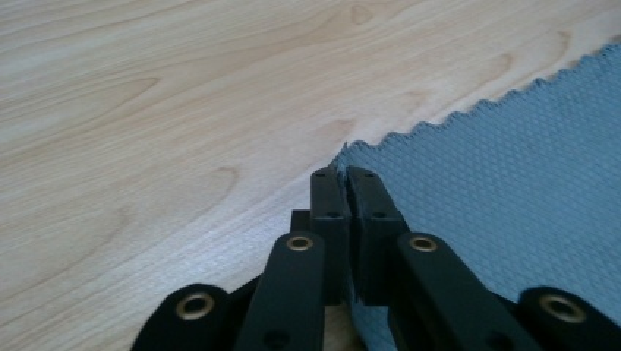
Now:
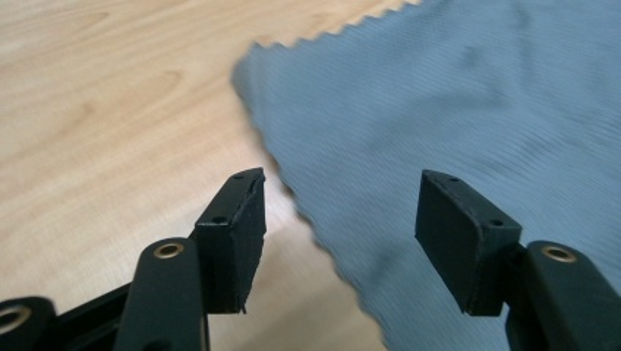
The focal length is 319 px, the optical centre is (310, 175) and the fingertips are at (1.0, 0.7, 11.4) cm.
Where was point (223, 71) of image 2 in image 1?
[291, 171]
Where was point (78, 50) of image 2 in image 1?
[121, 129]
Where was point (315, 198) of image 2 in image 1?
out of view
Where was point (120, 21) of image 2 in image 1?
[172, 89]
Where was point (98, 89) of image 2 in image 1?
[139, 189]
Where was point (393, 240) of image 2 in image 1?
out of view
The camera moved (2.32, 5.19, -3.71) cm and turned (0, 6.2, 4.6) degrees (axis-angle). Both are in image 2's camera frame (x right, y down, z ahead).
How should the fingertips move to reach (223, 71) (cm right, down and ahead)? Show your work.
In image 1: (291, 171)
Lens distortion: small
With the camera's turn undone = (291, 171) rotated by (0, -6.2, -4.6) degrees = (256, 174)
Parallax in y = 174 − 71 = 103 px
Pixels from centre = 174 − 175 = -1 px
Depth = (focal length × move down − pixels from centre × move ahead) ÷ parallax = (319 × 5.19 − (-1) × (-3.71)) ÷ 103 = (1655.61 − 3.71) ÷ 103 = 1651.9 ÷ 103 = 16.0 cm
Right of the camera = (x − centre x) × depth ÷ focal length = (223 − 310) × 16.0 ÷ 319 = -4.4 cm
Down from the camera = (y − centre y) × depth ÷ focal length = (71 − 175) × 16.0 ÷ 319 = -5.2 cm
From the fingertips = (right, down, depth) − fingertips = (-4.4, -5.2, 16.0) − (1.0, 0.7, 11.4) = (-5.4, -5.9, 4.6) cm
Would closing now pinch that exact spot? no
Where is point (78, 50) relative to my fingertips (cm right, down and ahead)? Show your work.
In image 1: (121, 129)
Lens distortion: small
With the camera's turn undone = (121, 129) rotated by (0, -6.2, -4.6) degrees = (68, 143)
Parallax in y = 143 − 50 = 93 px
Pixels from centre = 143 − 175 = -32 px
Depth = (focal length × move down − pixels from centre × move ahead) ÷ parallax = (319 × 5.19 − (-32) × (-3.71)) ÷ 93 = (1655.61 − 118.72) ÷ 93 = 1536.89 ÷ 93 = 16.5 cm
Right of the camera ≈ -12.1 cm
Down from the camera ≈ -6.6 cm
From the fingertips = (right, down, depth) − fingertips = (-12.1, -6.6, 16.5) − (1.0, 0.7, 11.4) = (-13.1, -7.3, 5.1) cm
Would closing now pinch that exact spot? no
